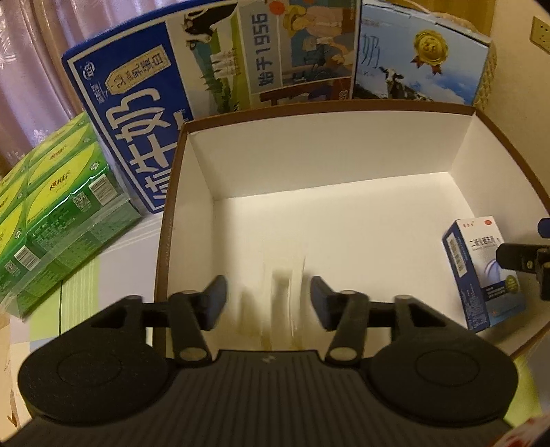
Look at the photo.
Behind the point at (135, 336), at a greater camera distance, sits the point at (127, 276), by 20 cm.
The picture puts the point at (348, 177) at a depth of 30 cm.
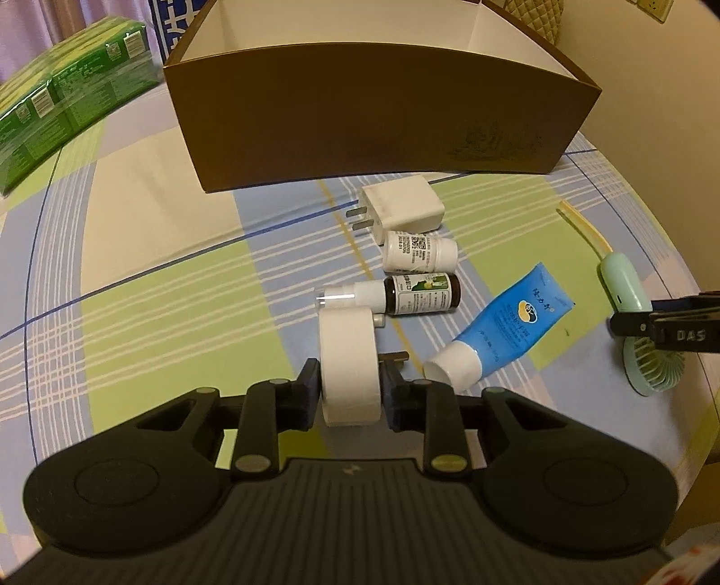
Behind the point at (323, 425), at a greater camera distance, sits the point at (594, 152), by 16 cm.
The picture puts the point at (452, 122) at a depth of 23 cm.
